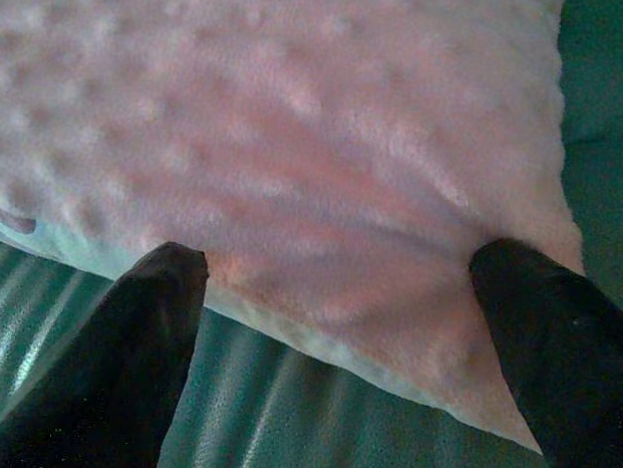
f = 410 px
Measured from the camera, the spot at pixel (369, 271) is 9.9 cm away.
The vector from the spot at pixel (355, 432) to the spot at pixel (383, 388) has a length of 2.6 cm.
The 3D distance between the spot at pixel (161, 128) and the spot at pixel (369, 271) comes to 7.5 cm.
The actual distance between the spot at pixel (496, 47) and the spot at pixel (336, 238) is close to 7.8 cm.
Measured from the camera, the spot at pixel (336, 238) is 10.1 cm away.
